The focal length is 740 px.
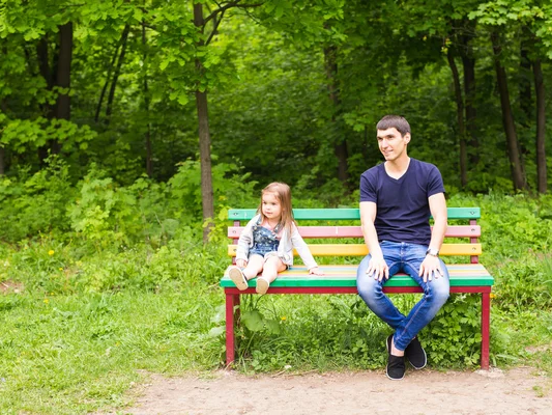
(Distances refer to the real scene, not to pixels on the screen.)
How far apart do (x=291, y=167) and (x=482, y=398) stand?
9.26 meters

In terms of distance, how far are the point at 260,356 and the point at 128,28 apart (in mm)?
8445

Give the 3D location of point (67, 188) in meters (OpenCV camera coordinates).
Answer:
(-2.80, -0.26, 10.01)

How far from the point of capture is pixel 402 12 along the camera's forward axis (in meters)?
9.83

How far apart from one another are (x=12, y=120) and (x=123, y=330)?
20.1ft

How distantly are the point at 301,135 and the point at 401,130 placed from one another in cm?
872

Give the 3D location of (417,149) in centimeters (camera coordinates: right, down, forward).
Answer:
(240, -97, 1247)

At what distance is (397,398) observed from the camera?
4241 mm

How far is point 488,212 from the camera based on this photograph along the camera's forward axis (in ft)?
28.0

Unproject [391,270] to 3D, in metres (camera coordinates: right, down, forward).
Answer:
(0.74, 0.40, 4.70)

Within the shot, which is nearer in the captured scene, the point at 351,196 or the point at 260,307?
the point at 260,307

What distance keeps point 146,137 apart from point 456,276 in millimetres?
9044

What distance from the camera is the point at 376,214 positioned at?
493 centimetres

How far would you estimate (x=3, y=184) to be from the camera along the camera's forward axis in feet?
31.6

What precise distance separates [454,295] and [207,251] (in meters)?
3.24

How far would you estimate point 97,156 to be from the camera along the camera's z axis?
41.3ft

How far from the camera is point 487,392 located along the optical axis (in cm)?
431

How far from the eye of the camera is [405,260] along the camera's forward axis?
15.5ft

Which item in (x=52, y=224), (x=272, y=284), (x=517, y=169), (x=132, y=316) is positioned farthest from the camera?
(x=517, y=169)

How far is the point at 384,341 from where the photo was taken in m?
4.94

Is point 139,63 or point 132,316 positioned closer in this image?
point 132,316

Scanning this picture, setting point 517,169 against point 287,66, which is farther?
point 287,66

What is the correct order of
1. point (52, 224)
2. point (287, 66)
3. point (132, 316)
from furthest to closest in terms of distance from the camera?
point (287, 66) > point (52, 224) > point (132, 316)
